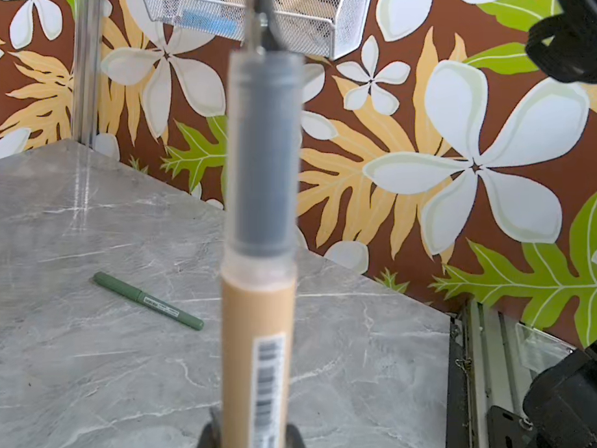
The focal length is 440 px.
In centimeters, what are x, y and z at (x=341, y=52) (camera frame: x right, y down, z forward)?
(4.8, -19.0, 51.7)

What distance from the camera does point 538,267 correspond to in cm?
64.9

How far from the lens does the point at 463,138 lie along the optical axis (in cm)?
61.4

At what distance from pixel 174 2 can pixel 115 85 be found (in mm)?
298

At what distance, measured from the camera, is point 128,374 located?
406 mm

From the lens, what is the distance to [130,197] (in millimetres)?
662

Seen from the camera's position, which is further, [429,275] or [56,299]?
[429,275]

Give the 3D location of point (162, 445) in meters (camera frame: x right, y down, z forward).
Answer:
(-0.116, 0.173, 0.362)

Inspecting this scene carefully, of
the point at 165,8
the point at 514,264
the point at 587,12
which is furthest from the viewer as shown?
the point at 514,264

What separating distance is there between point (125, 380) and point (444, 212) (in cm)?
47.7

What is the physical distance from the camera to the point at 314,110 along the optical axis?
2.170 feet

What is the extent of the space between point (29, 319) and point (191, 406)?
18.6 cm

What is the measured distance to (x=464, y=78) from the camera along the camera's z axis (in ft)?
1.924

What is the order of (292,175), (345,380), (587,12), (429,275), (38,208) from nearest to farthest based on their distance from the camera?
(292,175) < (587,12) < (345,380) < (38,208) < (429,275)

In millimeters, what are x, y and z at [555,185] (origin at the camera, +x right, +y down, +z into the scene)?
(324, -48, 603)

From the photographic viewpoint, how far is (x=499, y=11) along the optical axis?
0.549 m

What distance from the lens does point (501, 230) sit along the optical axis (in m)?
0.645

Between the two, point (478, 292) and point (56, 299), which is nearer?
point (56, 299)

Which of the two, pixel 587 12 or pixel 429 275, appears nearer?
pixel 587 12

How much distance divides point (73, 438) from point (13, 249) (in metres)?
0.256

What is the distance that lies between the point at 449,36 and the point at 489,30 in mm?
44

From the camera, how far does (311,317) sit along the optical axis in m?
0.557

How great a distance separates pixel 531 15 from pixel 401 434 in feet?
1.528
